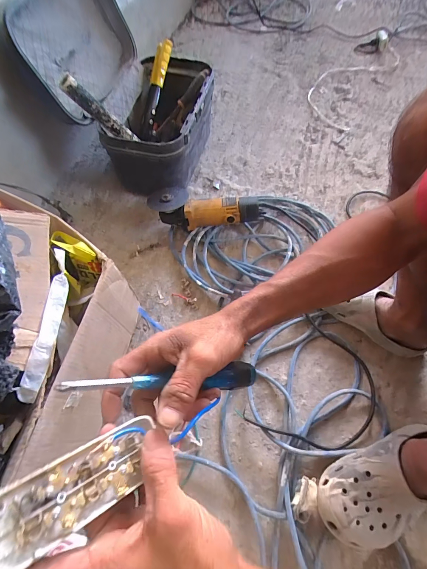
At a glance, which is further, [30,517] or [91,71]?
[91,71]

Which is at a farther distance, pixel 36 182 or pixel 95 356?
pixel 36 182

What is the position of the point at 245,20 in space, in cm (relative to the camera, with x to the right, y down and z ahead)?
(10.6, -86.1, 94.4)

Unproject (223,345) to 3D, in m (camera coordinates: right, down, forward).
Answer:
(0.009, 0.054, 0.259)

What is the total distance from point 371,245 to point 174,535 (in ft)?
0.98

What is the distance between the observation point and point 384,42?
104.0 centimetres

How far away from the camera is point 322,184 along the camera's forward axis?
0.79 meters

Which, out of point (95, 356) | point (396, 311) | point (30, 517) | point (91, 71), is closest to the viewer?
point (30, 517)

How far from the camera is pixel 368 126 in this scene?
87.5 centimetres

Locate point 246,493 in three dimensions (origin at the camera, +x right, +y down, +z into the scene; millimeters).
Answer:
(54, 341, 472)

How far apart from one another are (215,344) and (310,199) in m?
0.64

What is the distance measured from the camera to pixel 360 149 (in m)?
0.84

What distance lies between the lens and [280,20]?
1.06 meters

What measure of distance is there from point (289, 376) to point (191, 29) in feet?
3.84

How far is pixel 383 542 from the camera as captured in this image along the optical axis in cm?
42.0

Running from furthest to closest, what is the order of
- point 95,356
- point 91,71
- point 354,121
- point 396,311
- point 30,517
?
point 354,121
point 91,71
point 396,311
point 95,356
point 30,517

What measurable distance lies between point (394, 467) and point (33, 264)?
59.2cm

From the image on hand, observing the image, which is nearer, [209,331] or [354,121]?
[209,331]

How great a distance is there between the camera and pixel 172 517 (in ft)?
0.60

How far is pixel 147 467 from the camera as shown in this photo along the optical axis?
202mm

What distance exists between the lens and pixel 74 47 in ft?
2.04

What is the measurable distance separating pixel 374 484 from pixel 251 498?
18.8cm

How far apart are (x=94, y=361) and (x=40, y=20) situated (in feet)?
2.13
